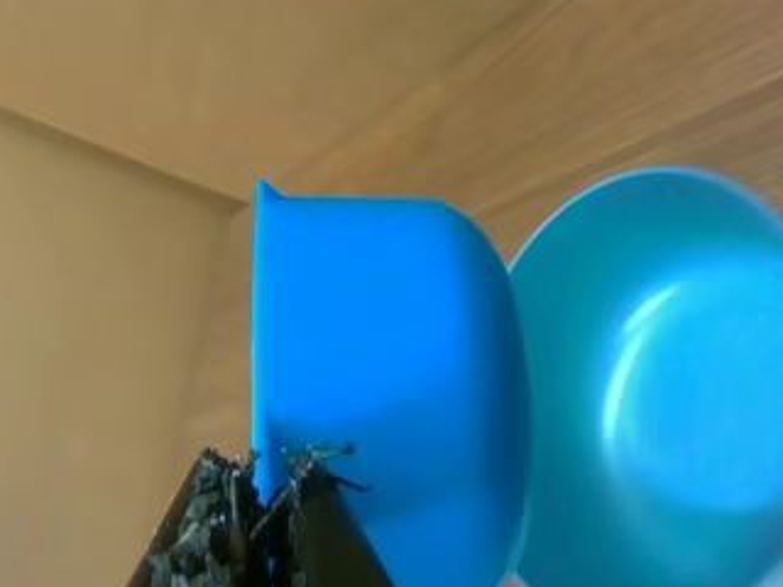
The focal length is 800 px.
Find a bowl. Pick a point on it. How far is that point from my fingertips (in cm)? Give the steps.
Where the fingertips would meet: pixel (280, 500), depth ≈ 9.5 cm
Bowl: pixel (390, 375), depth ≈ 10.1 cm
Ahead = object depth − fingertip depth = 10.1 − 9.5 = 0.6 cm
Right of the fingertips ≈ 1.4 cm
Down from the fingertips ≈ -1.4 cm
Total distance = √(ahead² + right² + down²) = √(0.6² + 1.4² + (-1.4)²) = 2.1 cm
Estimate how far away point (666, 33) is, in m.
0.46
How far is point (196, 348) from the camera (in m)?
1.01
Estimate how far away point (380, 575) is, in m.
0.07
